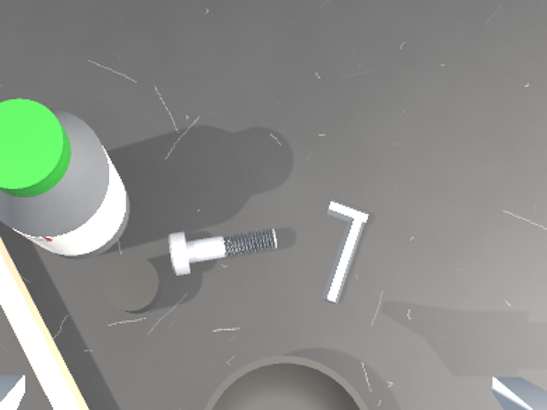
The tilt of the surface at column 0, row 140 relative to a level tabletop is 0°.
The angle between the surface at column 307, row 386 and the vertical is 44°.
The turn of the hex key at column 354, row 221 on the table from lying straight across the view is 70°.
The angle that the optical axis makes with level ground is 78°.
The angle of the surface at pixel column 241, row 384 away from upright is 33°.
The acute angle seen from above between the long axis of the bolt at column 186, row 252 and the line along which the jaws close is 9°.
